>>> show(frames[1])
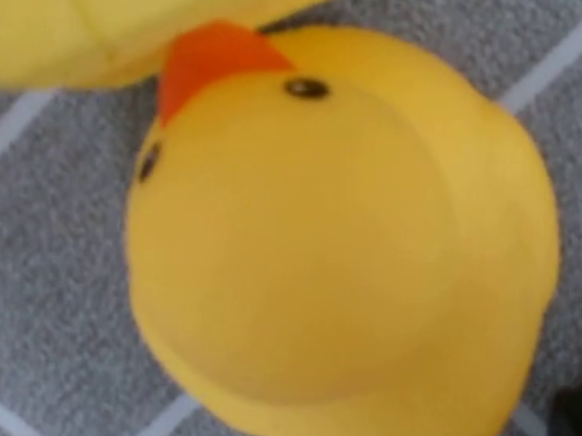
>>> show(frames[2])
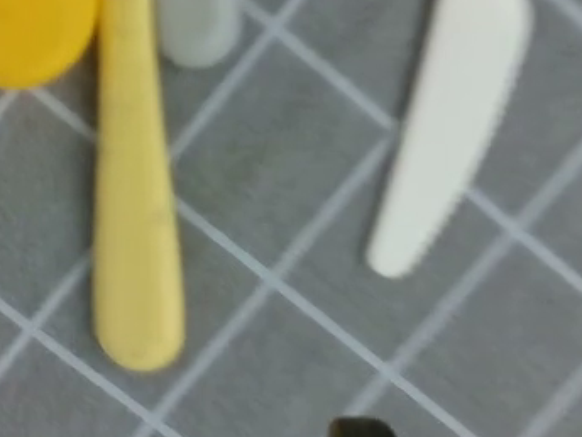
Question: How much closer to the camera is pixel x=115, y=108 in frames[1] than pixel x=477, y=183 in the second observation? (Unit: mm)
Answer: 150 mm

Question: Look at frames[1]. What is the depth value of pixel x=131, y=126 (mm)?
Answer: approximately 112 mm

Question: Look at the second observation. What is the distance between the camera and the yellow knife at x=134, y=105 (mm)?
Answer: approximately 239 mm

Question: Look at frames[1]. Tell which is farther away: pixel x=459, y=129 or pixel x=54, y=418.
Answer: pixel x=54, y=418

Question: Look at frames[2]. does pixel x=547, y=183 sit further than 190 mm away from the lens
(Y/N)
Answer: Y

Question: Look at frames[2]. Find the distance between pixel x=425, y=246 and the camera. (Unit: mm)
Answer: approximately 262 mm

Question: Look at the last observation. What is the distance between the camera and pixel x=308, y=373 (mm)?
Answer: approximately 265 mm

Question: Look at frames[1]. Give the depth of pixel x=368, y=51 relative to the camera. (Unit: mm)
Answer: approximately 90 mm

